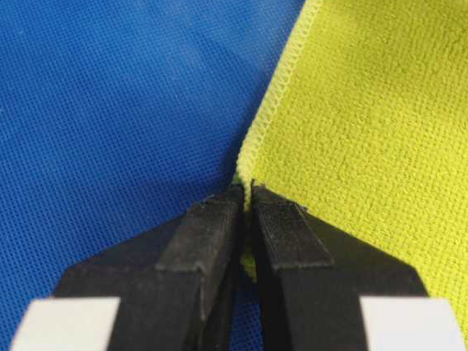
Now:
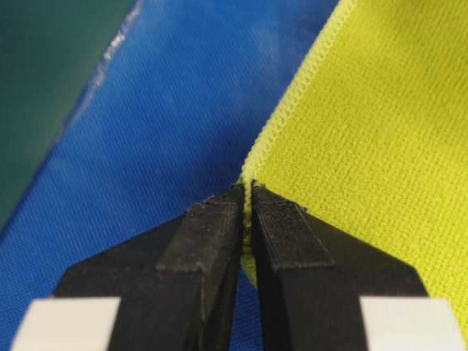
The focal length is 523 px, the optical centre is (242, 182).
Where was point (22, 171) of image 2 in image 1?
out of view
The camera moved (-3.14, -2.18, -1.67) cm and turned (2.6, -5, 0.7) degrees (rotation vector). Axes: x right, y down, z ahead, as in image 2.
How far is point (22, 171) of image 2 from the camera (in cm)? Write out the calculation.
Same point in image 1: out of view, so can't triangulate
Depth by eye ≈ 18.6 cm
